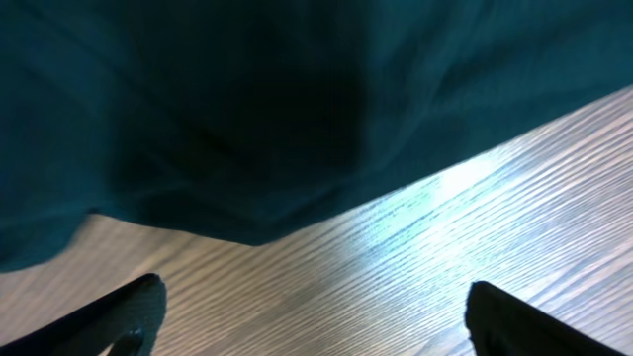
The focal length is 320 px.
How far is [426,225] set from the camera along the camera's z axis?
17.9 cm

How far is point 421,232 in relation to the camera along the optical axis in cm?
18.1

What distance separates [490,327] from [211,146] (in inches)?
5.21

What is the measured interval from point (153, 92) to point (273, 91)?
0.176ft

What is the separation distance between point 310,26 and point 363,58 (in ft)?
0.087

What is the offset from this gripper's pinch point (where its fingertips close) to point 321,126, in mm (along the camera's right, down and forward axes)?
(3, -59, 58)

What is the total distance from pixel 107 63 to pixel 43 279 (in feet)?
0.451

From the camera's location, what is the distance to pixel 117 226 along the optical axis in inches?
6.79

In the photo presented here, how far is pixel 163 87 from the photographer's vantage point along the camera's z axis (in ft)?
0.468

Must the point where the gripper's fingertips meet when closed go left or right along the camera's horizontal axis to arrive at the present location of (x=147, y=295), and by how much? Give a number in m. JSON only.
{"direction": "left", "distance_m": 0.045}

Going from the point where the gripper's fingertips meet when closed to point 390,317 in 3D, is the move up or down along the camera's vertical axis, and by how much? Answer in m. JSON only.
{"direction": "down", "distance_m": 0.057}

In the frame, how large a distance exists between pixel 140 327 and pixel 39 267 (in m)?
0.151

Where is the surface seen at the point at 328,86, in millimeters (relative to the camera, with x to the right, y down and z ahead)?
(5, -42, 145)

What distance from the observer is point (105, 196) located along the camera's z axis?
16.5cm

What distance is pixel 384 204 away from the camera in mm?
172

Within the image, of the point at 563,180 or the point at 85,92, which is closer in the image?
the point at 85,92

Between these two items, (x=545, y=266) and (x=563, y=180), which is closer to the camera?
(x=563, y=180)

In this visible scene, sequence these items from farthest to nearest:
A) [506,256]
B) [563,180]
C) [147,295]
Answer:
1. [506,256]
2. [563,180]
3. [147,295]

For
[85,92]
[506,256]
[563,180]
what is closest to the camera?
[85,92]

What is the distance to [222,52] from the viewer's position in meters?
0.138

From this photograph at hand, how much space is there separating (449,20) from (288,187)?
0.105 metres

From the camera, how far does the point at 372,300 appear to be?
7.94 inches

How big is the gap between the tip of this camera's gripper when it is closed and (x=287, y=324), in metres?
0.130

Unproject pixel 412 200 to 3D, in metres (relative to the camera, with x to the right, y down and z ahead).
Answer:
(0.051, 0.011, 0.172)

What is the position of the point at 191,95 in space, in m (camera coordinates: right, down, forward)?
(-0.057, -0.038, 0.145)

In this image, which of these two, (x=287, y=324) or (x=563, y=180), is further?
(x=287, y=324)

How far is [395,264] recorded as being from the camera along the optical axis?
0.624 ft
